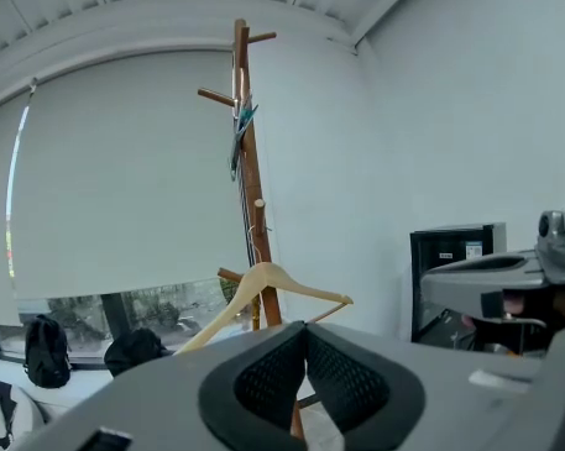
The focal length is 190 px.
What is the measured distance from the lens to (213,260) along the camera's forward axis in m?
1.05

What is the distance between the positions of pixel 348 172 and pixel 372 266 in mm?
622

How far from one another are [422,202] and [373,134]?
1.951 feet

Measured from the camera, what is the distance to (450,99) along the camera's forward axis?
2.392 feet

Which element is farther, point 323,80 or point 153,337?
point 323,80

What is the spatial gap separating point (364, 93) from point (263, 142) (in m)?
0.97

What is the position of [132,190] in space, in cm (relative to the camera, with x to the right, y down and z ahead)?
(-86.8, -20.3, 93.1)

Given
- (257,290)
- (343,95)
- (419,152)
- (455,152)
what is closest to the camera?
(257,290)

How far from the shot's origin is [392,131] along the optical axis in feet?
3.76

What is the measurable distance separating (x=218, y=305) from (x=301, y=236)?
0.70 meters

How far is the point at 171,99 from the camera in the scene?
101.1cm

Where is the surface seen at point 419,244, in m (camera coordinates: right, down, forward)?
(0.649, 0.086, 0.750)

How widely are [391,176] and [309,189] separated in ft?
2.24

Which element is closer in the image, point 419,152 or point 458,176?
point 458,176

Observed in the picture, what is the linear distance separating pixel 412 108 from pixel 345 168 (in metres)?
0.66

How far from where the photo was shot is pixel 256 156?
0.37 m

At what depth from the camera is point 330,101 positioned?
1103mm

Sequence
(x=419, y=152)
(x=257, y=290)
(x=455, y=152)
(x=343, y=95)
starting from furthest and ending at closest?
(x=343, y=95) → (x=419, y=152) → (x=455, y=152) → (x=257, y=290)

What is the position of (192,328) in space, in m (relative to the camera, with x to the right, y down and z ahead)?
(-0.592, 0.656, 1.060)

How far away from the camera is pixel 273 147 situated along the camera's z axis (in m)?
0.97

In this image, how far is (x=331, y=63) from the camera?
1.14m

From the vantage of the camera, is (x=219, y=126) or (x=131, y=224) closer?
(x=131, y=224)

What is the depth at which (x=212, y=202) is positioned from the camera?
106.2cm
